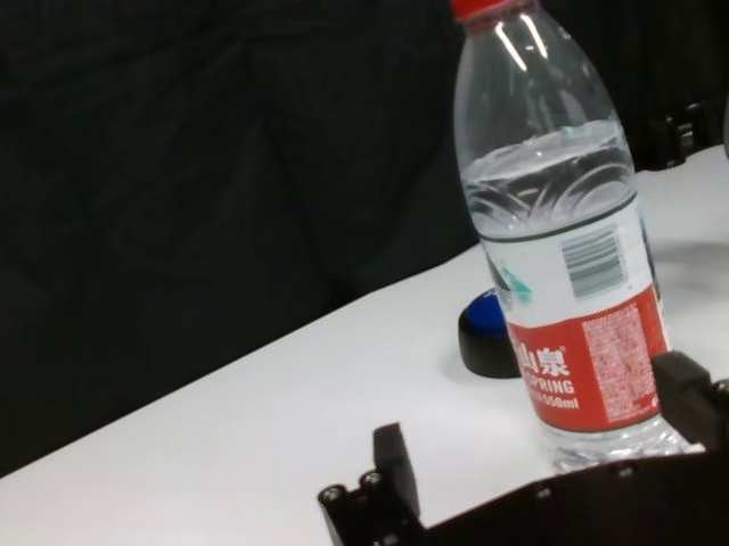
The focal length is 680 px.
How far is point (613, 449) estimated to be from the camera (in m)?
0.288

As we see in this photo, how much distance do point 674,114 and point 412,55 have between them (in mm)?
308

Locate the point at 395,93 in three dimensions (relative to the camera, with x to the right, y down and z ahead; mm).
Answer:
(21, -173, 617)

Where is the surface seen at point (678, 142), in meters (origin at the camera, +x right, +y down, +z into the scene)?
(0.157, -0.073, 0.354)

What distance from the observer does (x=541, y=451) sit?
346 mm

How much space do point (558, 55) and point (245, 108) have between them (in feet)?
1.243

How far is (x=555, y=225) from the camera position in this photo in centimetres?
25.5

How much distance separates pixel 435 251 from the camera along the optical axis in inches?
26.22

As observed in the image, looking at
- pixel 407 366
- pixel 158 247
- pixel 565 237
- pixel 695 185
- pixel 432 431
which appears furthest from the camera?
pixel 695 185

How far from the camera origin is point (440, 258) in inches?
26.33

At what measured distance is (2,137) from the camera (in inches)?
19.12

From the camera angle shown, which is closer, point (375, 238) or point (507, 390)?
point (507, 390)

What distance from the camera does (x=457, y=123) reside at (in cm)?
26.8

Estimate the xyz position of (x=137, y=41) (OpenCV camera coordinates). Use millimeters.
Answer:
(-176, -182, 516)

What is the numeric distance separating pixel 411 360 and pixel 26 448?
12.65 inches

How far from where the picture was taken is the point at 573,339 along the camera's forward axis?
0.273m

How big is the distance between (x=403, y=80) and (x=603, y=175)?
39.8cm

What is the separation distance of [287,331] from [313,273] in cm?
6.0

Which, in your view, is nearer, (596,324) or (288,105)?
(596,324)

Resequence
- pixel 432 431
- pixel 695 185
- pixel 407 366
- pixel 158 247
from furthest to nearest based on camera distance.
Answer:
pixel 695 185
pixel 158 247
pixel 407 366
pixel 432 431

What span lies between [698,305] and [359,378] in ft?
0.752

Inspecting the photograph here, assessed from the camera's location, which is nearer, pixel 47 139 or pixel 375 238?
pixel 47 139

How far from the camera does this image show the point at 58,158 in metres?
0.506
